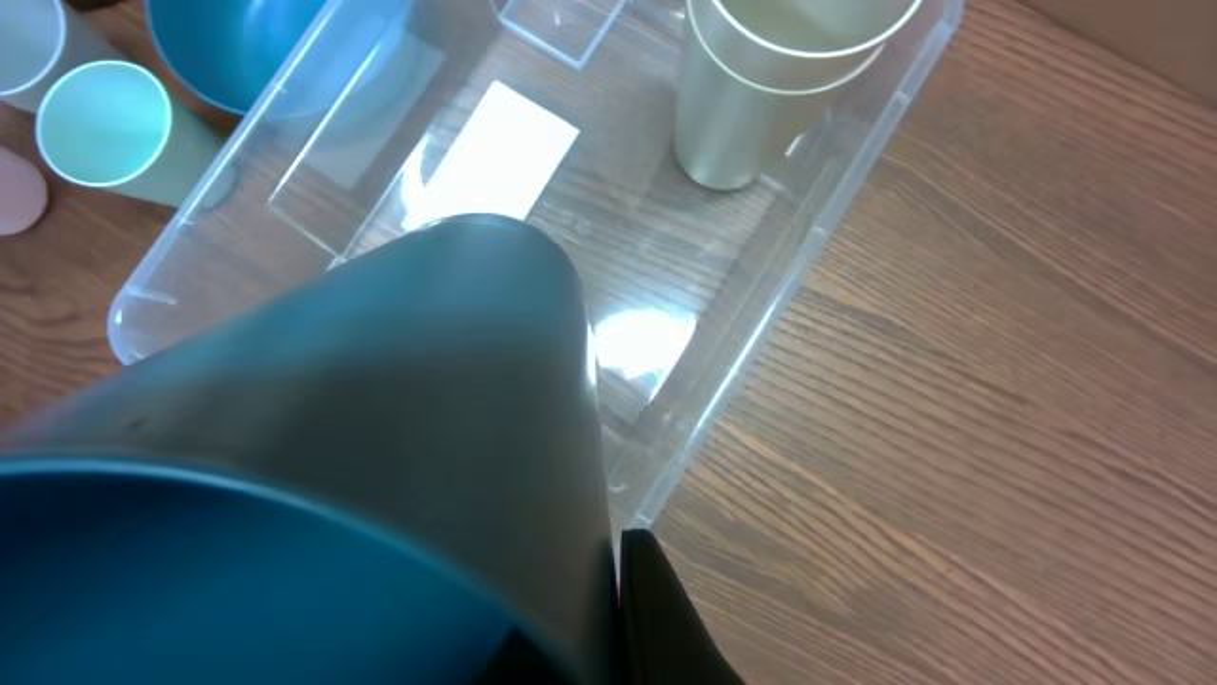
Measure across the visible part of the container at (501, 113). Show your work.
Real size ≈ 27.0 cm
Opposite edges: (307, 34), (770, 323)
Size in the image = √((770 - 307)² + (323 - 34)²) = 546 px
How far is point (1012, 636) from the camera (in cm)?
40.7
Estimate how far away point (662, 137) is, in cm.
43.8
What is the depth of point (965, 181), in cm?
43.3
